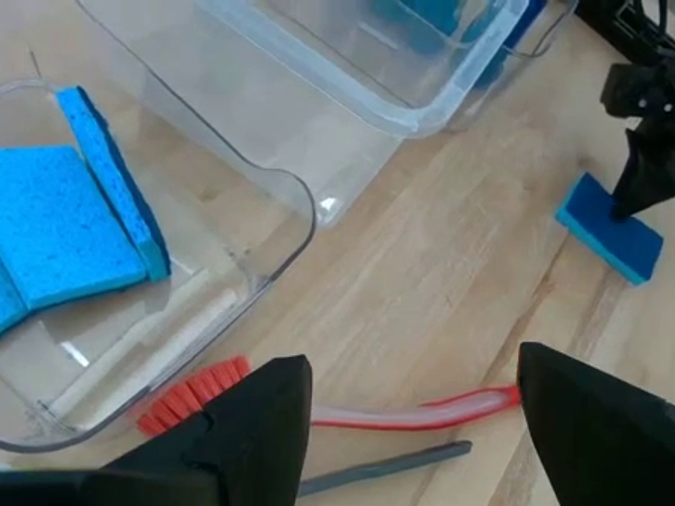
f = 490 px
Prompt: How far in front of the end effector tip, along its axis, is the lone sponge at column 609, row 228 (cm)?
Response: approximately 34.9 centimeters

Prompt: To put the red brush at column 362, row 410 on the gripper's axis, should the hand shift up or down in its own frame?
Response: down

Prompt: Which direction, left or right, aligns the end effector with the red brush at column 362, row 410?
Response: left

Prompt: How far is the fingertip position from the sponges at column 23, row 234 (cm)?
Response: approximately 25.1 centimeters

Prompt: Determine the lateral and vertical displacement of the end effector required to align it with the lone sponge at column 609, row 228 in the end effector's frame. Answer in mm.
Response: right 218 millimeters / down 58 millimeters

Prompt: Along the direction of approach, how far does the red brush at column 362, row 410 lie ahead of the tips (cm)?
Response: approximately 16.5 centimeters

